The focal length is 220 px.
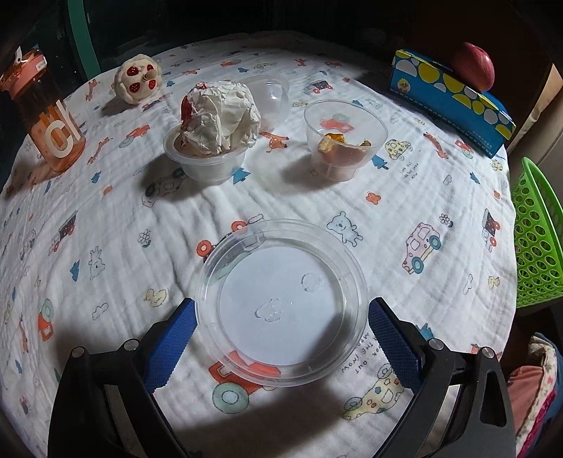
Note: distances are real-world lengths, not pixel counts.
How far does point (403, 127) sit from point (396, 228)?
0.540 feet

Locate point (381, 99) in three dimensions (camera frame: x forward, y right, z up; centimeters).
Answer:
(24.7, 14.8, 20.7)

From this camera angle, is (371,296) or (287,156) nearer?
(371,296)

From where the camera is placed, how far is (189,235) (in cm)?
14.2

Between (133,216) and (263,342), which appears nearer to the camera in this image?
(263,342)

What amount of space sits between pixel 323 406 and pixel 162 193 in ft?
0.632

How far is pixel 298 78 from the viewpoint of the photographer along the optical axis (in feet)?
0.869

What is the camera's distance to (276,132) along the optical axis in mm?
195

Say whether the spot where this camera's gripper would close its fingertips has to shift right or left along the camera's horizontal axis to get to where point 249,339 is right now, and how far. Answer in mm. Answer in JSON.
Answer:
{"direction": "left", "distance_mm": 18}

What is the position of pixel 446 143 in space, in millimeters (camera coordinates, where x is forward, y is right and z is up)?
(208, 222, 129)

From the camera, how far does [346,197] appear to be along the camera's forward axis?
16.1 cm

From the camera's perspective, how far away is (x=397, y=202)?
0.160 m

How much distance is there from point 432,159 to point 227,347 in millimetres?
268

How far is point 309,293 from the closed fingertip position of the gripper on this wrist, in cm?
1.8

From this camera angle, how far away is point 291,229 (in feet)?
0.481

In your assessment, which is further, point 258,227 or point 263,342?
point 258,227

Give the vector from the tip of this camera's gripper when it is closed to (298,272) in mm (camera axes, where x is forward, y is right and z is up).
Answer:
(3, 11, 14)

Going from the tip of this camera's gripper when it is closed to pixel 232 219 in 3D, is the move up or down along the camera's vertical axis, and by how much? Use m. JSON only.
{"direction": "up", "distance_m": 0.049}

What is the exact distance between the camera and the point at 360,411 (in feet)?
0.302

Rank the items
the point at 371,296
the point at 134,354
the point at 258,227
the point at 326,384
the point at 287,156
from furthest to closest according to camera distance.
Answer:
the point at 287,156 → the point at 258,227 → the point at 371,296 → the point at 326,384 → the point at 134,354

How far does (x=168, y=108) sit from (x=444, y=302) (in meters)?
0.366

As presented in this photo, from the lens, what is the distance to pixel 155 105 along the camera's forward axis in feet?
0.769

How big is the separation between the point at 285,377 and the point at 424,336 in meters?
0.094

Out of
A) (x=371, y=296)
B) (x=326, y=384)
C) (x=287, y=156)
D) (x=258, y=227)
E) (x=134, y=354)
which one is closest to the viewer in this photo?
(x=134, y=354)

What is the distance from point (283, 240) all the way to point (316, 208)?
0.118ft

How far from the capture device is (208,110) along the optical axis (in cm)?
10.7

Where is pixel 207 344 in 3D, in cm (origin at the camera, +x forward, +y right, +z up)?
(11.1, -4.3, -6.1)
